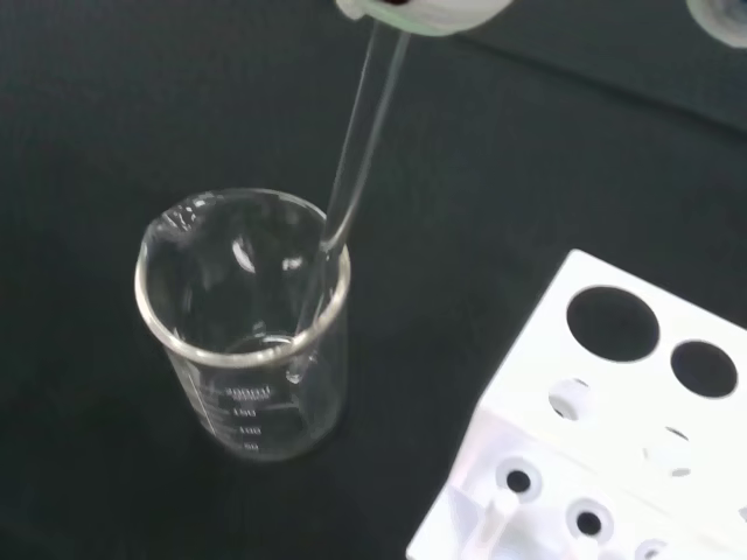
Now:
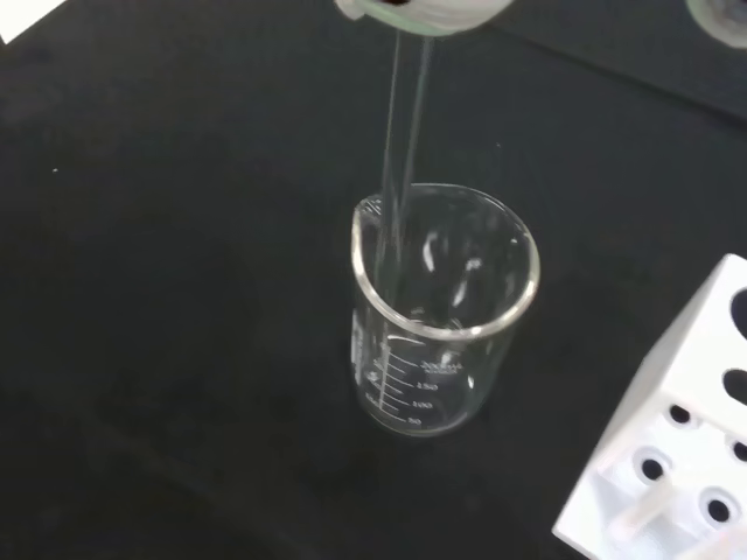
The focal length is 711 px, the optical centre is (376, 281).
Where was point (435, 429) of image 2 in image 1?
[282, 453]
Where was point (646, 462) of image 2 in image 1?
[511, 474]
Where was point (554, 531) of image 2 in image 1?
[407, 553]
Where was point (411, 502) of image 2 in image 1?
[250, 535]
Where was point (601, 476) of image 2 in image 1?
[460, 492]
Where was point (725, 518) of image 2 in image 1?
[596, 531]
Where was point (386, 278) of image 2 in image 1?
[206, 292]
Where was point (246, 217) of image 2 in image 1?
[89, 226]
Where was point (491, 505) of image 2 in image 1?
[340, 533]
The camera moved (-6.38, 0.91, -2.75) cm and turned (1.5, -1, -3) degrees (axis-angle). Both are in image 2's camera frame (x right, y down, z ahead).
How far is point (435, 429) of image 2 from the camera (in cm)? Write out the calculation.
In image 1: (282, 453)
Lens distortion: small
With the camera's turn undone = (282, 453) rotated by (-1.5, 1, 3) degrees = (285, 468)
Disparity in x = 285 - 435 = -150 px
Pixels from centre = 285 - 376 = -91 px
Depth = (focal length * move right - pixels from centre * move ahead) / disparity = (711 * (-6.38) - (-91) * (-2.75)) / (-150) = (-4536.18 - 250.25) / (-150) = -4786.43 / (-150) = 31.9 cm
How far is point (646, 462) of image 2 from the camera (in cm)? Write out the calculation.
In image 1: (511, 474)
Lens distortion: small
With the camera's turn undone = (511, 474) rotated by (-1.5, 1, 3) degrees = (514, 502)
Disparity in x = 514 - 646 = -132 px
Pixels from centre = 514 - 376 = 138 px
Depth = (focal length * move right - pixels from centre * move ahead) / disparity = (711 * (-6.38) - 138 * (-2.75)) / (-132) = (-4536.18 - (-379.5)) / (-132) = -4156.68 / (-132) = 31.5 cm
